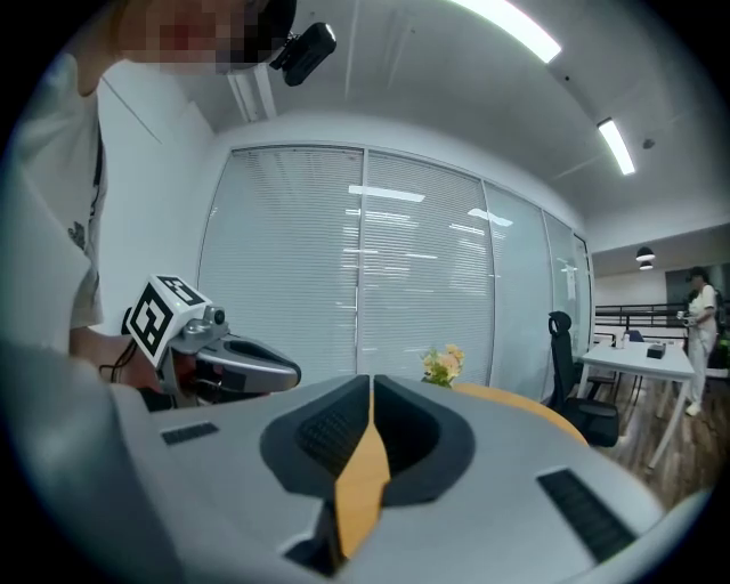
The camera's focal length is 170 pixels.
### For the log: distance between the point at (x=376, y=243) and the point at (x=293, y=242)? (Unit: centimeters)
Just about 52 cm.

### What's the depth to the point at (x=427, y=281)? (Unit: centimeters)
Close to 114 cm.

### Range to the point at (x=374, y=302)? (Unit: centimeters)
That's 106 cm.

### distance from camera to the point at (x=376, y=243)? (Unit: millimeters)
Roughly 1085 mm.

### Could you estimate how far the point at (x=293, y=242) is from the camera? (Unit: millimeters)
995 mm.

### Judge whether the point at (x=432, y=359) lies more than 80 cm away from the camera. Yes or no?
no

